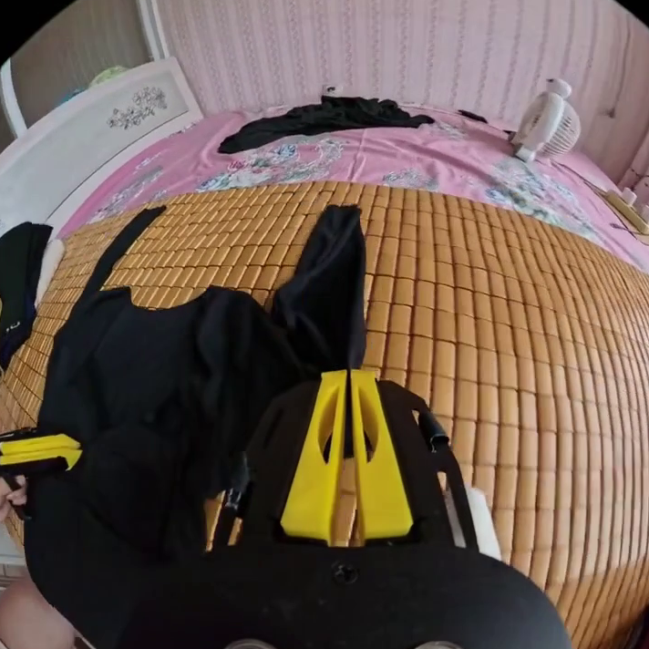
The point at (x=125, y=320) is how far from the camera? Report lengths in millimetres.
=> 328 millimetres
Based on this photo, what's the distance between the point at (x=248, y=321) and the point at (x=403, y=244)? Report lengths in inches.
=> 9 inches
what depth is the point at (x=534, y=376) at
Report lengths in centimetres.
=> 22 centimetres
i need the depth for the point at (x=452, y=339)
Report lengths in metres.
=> 0.26 metres
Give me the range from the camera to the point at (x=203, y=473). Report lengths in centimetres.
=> 20 centimetres
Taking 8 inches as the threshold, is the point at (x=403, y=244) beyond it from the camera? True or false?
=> True
